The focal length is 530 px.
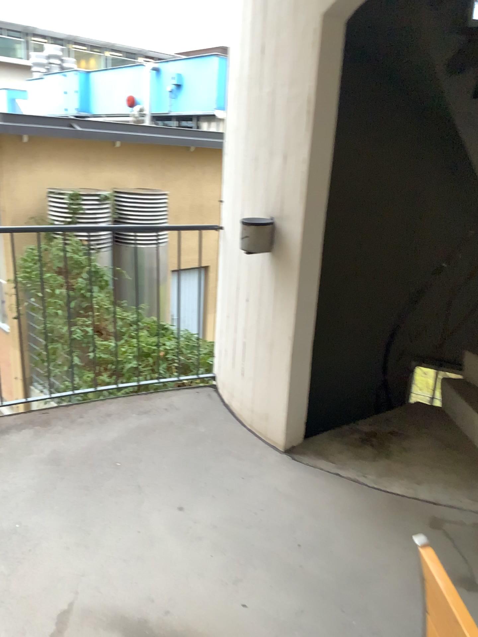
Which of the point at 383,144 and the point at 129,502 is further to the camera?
the point at 383,144

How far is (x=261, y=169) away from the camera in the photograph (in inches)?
99.3

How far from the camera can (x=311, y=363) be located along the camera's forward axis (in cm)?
479

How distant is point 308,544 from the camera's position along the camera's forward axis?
2070mm

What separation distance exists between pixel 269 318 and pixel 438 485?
3.70ft

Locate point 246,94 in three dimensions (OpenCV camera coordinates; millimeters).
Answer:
(41, -1061, 2586)

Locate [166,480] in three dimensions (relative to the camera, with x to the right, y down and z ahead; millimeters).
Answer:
(-324, 767, 2404)

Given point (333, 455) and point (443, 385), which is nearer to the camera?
point (333, 455)

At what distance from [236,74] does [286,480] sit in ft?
6.68

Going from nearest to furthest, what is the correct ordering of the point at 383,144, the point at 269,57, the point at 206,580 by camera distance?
the point at 206,580
the point at 269,57
the point at 383,144

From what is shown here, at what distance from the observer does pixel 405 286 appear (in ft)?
16.0

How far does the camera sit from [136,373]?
127 inches

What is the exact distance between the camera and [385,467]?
2.63 m

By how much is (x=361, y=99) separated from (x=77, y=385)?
3192 millimetres

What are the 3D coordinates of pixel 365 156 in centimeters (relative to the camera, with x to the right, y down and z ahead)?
(110, -133, 456)

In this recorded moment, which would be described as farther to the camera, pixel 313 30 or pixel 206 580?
pixel 313 30

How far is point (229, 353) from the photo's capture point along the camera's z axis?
3.03m

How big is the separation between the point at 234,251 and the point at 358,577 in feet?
5.53

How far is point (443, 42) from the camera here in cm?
342

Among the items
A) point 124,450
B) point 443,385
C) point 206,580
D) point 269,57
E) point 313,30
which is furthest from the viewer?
point 443,385

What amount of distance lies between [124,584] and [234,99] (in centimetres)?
229

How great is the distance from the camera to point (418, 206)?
4.66 metres

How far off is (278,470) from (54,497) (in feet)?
3.35
